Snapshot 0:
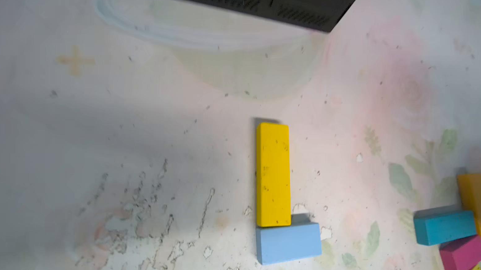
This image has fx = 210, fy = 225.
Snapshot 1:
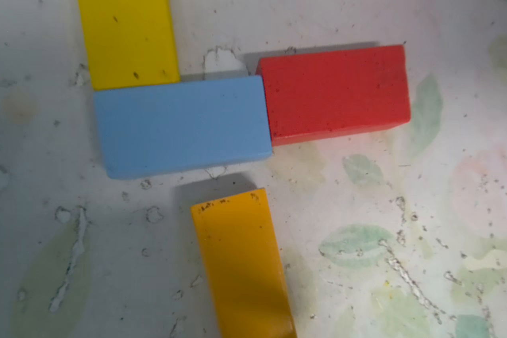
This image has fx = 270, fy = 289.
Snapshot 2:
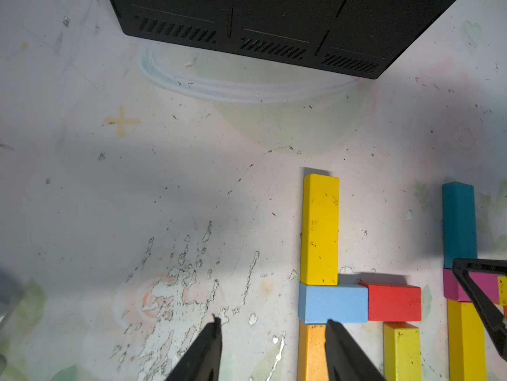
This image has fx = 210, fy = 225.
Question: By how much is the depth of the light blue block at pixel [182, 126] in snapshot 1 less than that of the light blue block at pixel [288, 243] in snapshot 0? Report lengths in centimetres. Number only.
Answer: 9.2

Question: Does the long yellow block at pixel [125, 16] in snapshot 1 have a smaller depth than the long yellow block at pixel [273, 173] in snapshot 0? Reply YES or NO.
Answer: YES

